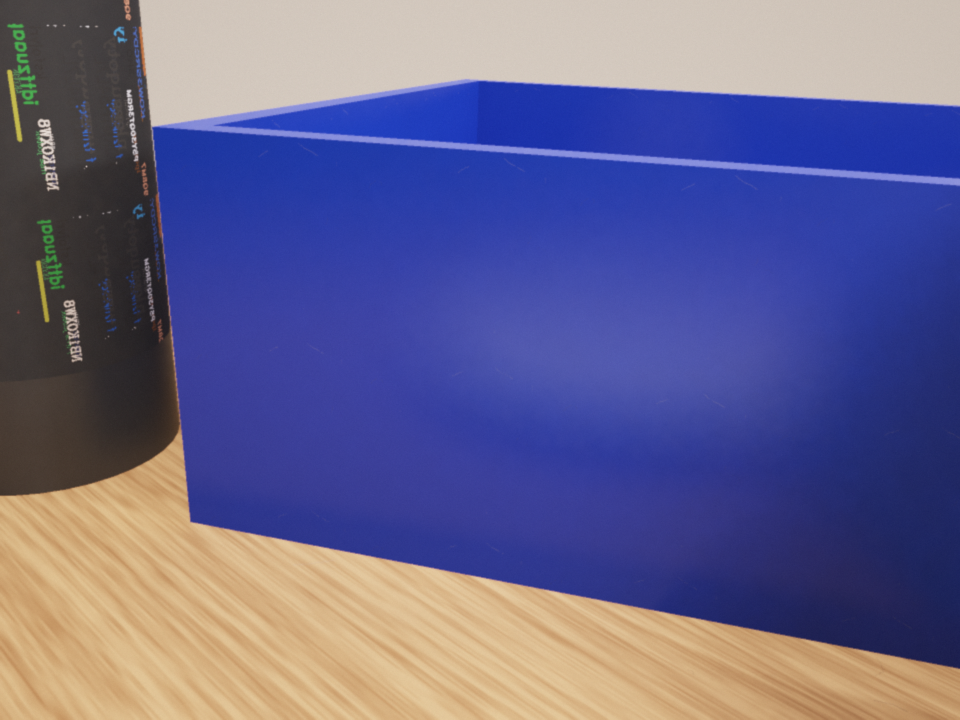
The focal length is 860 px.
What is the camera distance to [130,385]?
0.954 feet

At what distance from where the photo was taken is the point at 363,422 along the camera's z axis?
0.240 metres

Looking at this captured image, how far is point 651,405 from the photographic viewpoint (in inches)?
8.51

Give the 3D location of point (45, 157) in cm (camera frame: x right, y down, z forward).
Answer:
(-12.6, -5.9, 25.0)

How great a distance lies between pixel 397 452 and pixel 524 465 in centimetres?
3.6

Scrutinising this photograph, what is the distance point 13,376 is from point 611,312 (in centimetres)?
18.6

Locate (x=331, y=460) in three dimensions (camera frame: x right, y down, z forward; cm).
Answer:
(-4.3, 2.9, 24.7)

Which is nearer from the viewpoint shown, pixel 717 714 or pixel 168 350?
pixel 717 714

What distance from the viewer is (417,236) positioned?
0.712ft

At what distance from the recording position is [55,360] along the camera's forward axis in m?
0.270

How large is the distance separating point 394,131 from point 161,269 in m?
0.119

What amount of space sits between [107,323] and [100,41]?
0.282 ft

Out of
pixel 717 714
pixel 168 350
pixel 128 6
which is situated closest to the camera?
pixel 717 714

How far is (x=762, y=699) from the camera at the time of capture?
206 millimetres

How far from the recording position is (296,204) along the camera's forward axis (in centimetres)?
22.3

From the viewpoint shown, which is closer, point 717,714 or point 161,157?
point 717,714

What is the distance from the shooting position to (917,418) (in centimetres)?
20.0

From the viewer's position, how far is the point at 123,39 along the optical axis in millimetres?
264

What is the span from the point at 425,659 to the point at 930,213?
156mm

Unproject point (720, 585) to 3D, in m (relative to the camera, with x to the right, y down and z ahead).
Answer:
(0.064, 0.060, 0.228)

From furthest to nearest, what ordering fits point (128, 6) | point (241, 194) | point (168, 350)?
point (168, 350)
point (128, 6)
point (241, 194)
